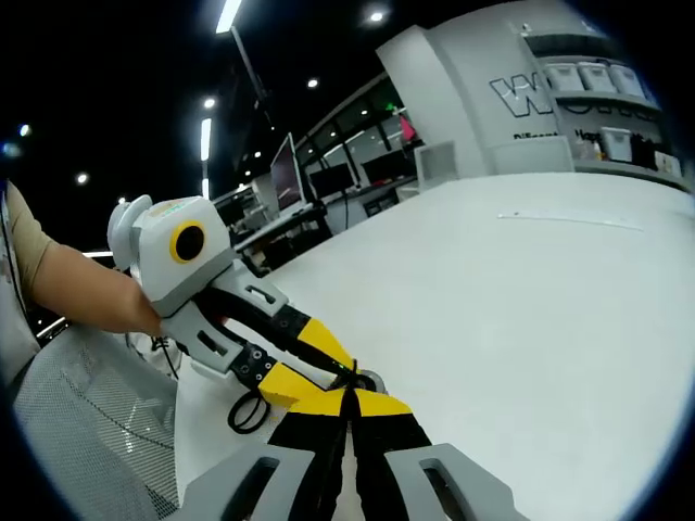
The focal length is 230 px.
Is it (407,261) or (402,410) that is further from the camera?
(407,261)

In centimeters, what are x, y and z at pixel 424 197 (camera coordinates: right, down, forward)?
(26.6, -28.7, 77.1)

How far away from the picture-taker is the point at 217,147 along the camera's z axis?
2800 mm

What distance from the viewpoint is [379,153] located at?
3448 millimetres

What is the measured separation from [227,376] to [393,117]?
375.8 centimetres

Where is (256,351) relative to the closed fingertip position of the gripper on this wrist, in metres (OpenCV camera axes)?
(-0.063, -0.014, 0.006)

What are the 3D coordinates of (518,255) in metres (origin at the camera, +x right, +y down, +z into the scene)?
(0.202, -0.025, 0.223)

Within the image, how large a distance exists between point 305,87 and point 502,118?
2601mm

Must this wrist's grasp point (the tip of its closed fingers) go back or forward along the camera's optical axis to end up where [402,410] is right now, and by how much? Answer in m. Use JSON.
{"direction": "back", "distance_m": 0.046}

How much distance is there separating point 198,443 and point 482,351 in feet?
0.84

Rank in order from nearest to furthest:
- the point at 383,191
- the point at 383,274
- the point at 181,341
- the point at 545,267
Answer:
the point at 181,341, the point at 545,267, the point at 383,274, the point at 383,191

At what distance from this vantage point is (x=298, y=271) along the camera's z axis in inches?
19.11

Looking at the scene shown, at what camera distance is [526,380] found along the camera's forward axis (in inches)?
4.01

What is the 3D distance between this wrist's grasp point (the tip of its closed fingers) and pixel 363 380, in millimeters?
16

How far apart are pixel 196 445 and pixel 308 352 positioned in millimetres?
156

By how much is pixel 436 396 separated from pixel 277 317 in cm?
11.8

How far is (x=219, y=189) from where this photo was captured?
4.25 m

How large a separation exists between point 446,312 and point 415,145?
2.44 m

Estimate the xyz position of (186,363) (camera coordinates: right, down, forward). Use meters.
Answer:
(-0.271, 0.144, 0.289)

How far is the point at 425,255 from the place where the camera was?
0.32 metres

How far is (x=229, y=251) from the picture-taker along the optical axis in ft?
0.52

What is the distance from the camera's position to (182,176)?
297.0 centimetres

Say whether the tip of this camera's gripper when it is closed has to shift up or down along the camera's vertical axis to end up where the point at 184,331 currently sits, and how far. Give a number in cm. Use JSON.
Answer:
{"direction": "up", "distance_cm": 2.4}

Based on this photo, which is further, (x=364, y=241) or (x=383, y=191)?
(x=383, y=191)

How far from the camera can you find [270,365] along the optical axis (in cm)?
12.7

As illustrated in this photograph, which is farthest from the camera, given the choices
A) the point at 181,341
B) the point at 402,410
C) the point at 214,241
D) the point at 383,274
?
the point at 383,274
